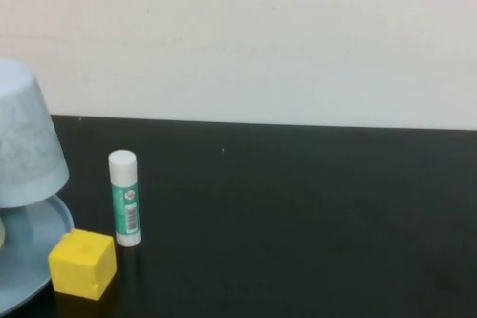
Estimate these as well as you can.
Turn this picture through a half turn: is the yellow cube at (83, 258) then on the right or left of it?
right
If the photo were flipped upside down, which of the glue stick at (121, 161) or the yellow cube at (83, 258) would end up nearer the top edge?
the yellow cube
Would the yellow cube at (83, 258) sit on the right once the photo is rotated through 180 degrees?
yes
